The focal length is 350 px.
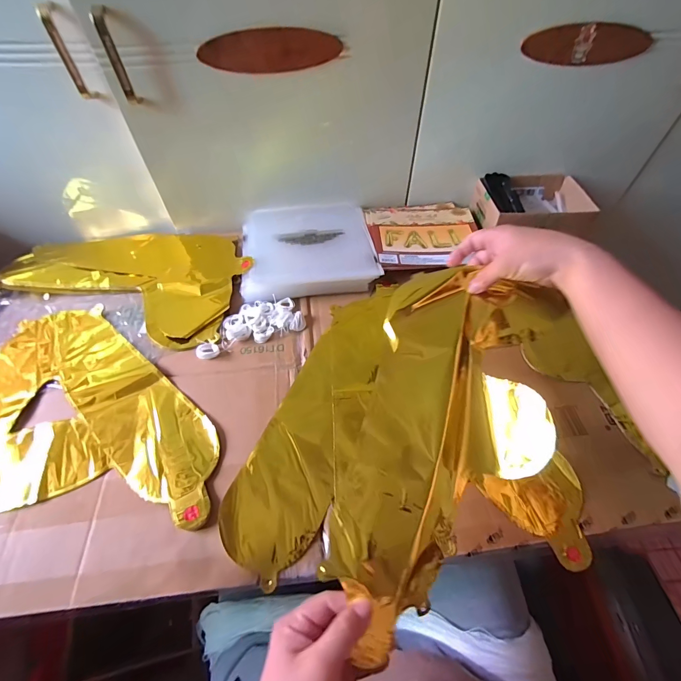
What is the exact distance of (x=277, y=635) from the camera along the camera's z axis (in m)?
0.27

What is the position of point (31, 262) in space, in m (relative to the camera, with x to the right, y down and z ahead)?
(-0.560, -0.142, 0.636)

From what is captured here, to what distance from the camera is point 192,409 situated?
45.9 cm

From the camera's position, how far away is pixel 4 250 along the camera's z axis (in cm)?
83.2

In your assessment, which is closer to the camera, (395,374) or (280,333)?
(395,374)

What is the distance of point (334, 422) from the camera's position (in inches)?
17.62

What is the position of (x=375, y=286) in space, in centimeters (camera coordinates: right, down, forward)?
(5.9, -9.2, 58.8)

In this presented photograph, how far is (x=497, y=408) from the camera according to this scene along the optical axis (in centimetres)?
35.3

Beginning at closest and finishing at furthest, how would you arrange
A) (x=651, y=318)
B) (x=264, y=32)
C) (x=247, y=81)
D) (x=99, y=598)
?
(x=651, y=318), (x=99, y=598), (x=264, y=32), (x=247, y=81)

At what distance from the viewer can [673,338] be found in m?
0.27

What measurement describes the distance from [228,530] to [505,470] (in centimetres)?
28.8

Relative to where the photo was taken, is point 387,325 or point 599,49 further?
point 599,49

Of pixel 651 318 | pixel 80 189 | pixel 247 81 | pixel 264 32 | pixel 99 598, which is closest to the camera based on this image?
pixel 651 318

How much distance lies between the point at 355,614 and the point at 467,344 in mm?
278

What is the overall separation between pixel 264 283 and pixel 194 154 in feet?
0.93

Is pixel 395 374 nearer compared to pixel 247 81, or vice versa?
pixel 395 374

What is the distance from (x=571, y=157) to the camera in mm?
710

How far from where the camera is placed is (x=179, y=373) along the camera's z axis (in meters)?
0.49

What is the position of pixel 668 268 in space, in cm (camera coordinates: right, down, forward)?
(95.7, -21.0, 100.2)

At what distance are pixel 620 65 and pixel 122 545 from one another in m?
0.99

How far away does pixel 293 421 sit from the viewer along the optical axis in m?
0.45

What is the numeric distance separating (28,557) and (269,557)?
25.3 cm

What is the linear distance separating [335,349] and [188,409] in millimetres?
214
